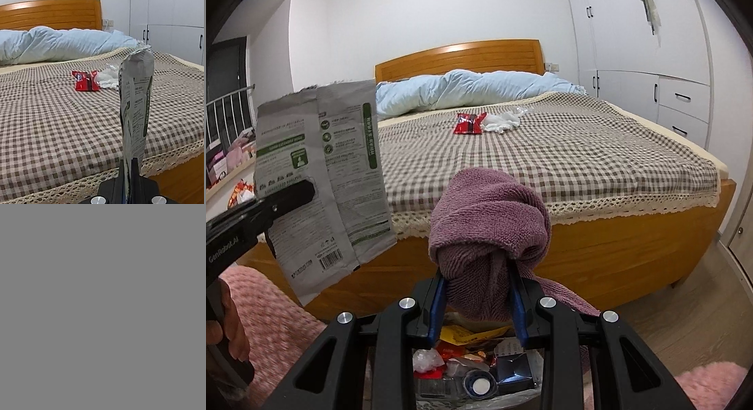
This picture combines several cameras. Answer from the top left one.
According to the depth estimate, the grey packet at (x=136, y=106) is 10 centimeters from the camera.
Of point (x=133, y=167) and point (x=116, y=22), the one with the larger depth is point (x=116, y=22).
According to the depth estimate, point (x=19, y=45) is 110 centimeters from the camera.
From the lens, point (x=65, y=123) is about 32 centimeters away.
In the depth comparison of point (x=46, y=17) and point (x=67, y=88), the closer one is point (x=67, y=88).
